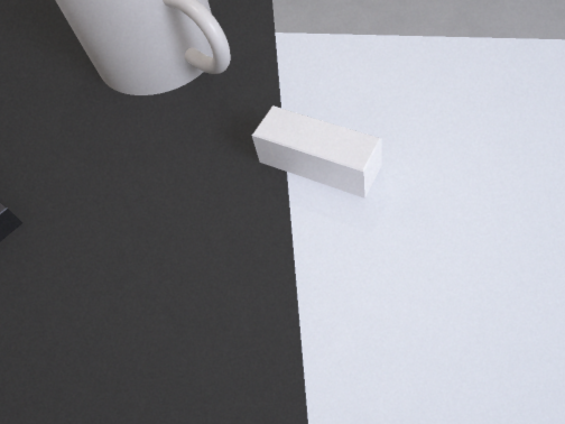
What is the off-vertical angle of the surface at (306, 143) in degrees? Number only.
90
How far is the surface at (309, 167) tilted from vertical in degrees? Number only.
0
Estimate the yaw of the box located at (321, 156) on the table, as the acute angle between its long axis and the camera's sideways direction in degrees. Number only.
28
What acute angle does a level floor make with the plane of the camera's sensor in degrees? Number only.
34
